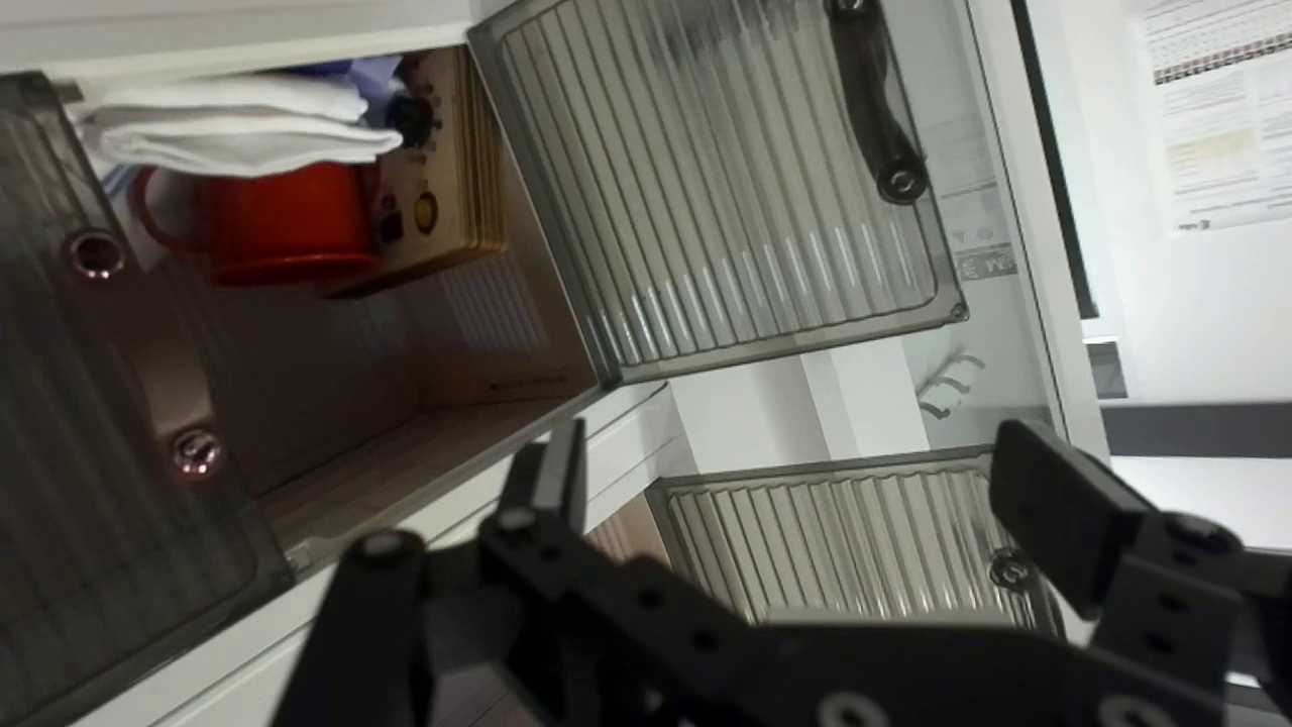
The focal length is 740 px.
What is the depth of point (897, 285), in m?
0.324
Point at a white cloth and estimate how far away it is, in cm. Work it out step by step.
Position in the image: (253, 129)
Edge pixels: (240, 76), (243, 175)
Size in pixels = √((243 − 240)² + (175 − 76)²) = 99 px
True size ≈ 4.3 cm
Depth = focal length × true size ÷ size in pixels = 740 × 4.3 ÷ 99 = 32.1 cm
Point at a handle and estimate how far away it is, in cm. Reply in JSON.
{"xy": [894, 163], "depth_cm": 30.5}
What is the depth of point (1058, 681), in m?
0.077
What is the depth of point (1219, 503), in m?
3.188
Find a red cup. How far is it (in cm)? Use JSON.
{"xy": [285, 220], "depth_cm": 38.4}
